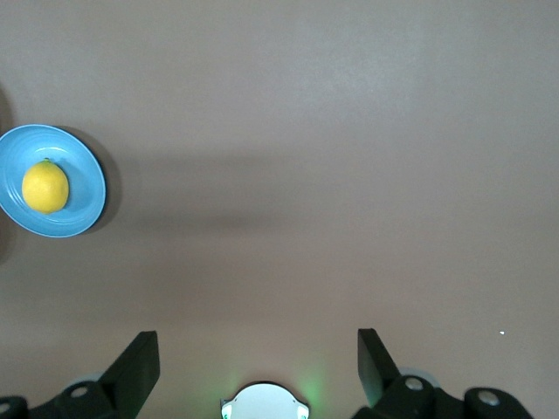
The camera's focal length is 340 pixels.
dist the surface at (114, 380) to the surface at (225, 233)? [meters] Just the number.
0.505
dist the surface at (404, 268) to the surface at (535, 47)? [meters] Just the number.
0.410
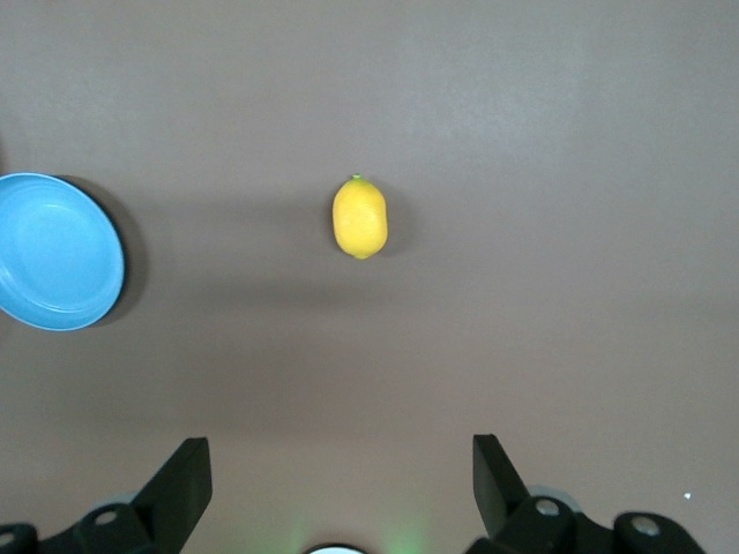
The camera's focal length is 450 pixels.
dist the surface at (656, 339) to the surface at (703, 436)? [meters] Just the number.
0.157
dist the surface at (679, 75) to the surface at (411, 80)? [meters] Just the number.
0.281
